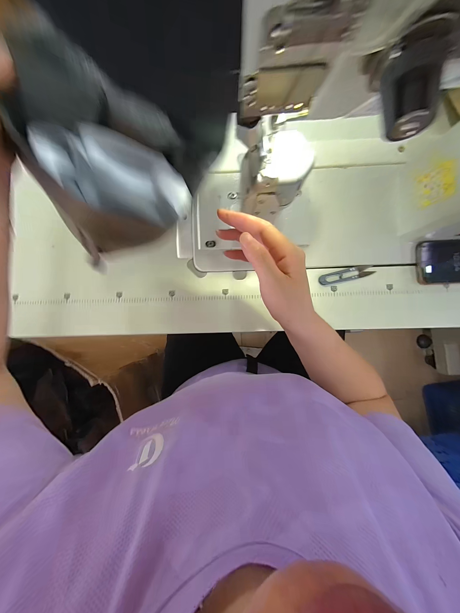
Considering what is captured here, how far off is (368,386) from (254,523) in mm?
242

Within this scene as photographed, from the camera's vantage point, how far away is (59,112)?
0.221 metres

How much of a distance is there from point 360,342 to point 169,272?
3.335 ft

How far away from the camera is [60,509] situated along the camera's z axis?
15.1cm

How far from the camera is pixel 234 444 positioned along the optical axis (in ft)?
0.649

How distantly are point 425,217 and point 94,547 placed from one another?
53.3 centimetres

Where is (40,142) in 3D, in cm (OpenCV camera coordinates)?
(-19.1, -16.5, 21.5)

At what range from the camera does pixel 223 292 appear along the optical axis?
39.7 cm

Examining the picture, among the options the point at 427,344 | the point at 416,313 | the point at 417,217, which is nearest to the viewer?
the point at 417,217

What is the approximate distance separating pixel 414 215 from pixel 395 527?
41.1cm

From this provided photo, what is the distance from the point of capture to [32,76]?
19.9 cm

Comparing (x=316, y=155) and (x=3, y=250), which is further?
(x=316, y=155)

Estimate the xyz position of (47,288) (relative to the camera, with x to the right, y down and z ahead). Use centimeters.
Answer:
(-34.1, -3.3, 39.8)

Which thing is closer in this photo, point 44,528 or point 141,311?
point 44,528

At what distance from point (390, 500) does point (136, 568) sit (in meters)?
0.187

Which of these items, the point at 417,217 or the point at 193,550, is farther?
the point at 417,217

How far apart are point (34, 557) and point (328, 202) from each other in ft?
1.692

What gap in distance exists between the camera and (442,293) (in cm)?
38.2

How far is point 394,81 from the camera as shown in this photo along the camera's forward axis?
0.085 metres

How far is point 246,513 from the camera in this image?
0.518ft

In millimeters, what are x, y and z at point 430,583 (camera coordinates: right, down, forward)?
(125, 172, 133)

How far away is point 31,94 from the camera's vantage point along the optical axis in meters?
0.205

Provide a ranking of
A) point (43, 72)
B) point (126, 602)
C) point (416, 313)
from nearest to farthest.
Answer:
point (126, 602) < point (43, 72) < point (416, 313)
